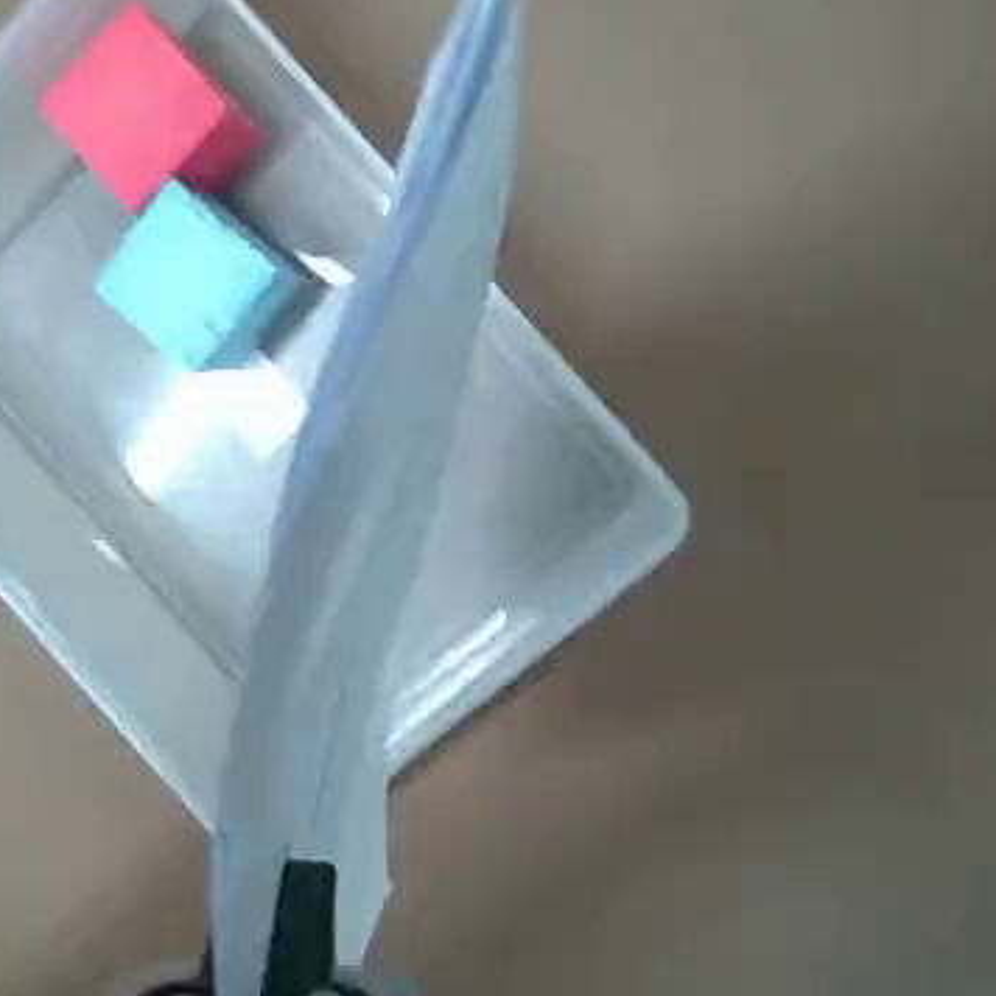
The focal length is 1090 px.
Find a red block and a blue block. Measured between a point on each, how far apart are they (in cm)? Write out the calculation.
Red block: pixel (144, 116), depth ≈ 45.3 cm
Blue block: pixel (191, 278), depth ≈ 46.1 cm
Offset in the image plane ≈ 6.9 cm
Depth offset = 46.1 − 45.3 = 0.8 cm
Straight-line distance = √(offset in the image plane² + depth offset²) = √(6.9² + 0.8²) = 6.9 cm
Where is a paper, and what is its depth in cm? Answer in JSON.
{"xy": [303, 776], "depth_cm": 12.8}
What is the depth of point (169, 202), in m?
0.46
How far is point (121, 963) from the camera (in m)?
0.61
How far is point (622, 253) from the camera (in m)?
0.49
